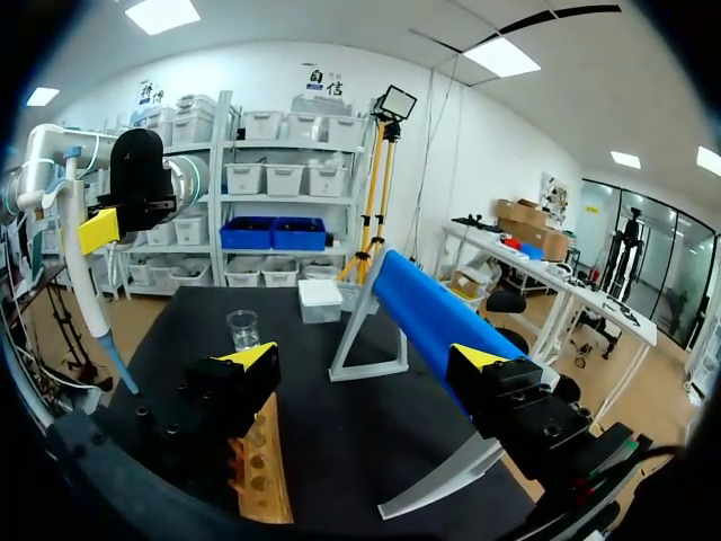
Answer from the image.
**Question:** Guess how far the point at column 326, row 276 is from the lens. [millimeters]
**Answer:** 2089

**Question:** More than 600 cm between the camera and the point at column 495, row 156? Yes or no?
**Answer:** no

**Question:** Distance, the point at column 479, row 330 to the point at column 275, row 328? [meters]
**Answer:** 0.503

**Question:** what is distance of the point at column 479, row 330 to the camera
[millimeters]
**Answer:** 174

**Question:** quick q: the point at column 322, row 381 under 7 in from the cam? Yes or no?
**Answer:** no

